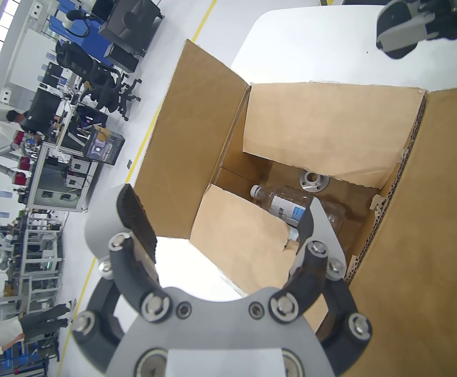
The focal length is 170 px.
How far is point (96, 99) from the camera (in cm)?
265.6
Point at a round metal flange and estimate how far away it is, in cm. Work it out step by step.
Position in the image: (314, 180)
Edge pixels: (299, 179), (326, 186)
Span in the image = √((326 - 299)² + (186 - 179)²) = 28 px
Actual span ≈ 5.2 cm
Depth = focal length × actual span / span in the image = 170 × 5.2 / 28 = 31.6 cm
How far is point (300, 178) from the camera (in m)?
0.354
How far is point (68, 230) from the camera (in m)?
3.649
